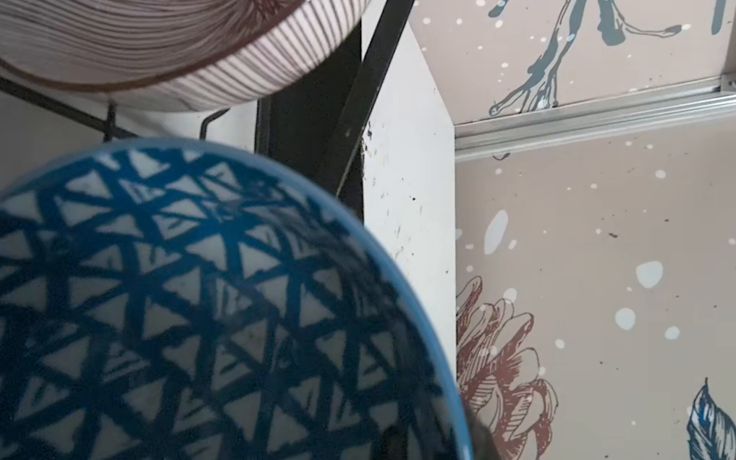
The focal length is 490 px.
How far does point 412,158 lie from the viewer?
19.20 inches

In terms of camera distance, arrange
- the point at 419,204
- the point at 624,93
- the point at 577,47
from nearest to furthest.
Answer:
the point at 419,204 < the point at 577,47 < the point at 624,93

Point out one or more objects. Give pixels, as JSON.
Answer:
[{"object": "blue-triangle bowl", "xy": [121, 383]}]

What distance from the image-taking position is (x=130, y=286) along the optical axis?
0.131 m

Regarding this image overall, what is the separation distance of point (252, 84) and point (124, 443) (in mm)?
89

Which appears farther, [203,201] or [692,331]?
[692,331]

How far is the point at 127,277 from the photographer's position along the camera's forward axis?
0.425 ft

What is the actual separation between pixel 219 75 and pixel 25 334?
0.073 metres

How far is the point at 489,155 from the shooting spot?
2.391 ft

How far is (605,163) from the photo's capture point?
642 mm

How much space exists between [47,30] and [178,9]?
36 mm

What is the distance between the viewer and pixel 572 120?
0.671 metres

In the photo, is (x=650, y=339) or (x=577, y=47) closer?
(x=650, y=339)

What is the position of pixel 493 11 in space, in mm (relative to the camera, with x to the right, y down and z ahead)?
(153, -249, 553)

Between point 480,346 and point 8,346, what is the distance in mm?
568

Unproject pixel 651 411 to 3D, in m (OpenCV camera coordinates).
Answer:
(0.314, 0.186, 0.521)

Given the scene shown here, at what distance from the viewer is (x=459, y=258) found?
0.690 metres

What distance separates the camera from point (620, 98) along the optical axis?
64.2 cm
